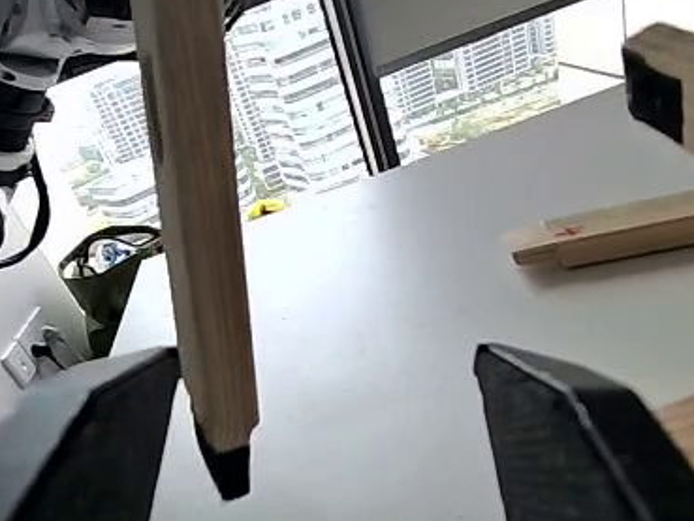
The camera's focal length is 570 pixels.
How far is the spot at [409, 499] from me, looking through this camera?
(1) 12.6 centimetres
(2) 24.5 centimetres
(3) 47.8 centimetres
(2)
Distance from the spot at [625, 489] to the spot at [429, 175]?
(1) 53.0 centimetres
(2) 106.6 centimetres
(1)
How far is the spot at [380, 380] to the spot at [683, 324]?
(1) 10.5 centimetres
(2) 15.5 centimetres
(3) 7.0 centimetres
(2)
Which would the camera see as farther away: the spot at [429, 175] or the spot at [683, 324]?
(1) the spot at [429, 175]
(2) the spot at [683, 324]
(1)
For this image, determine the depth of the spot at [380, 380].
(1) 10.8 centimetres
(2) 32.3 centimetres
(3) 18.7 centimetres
(2)
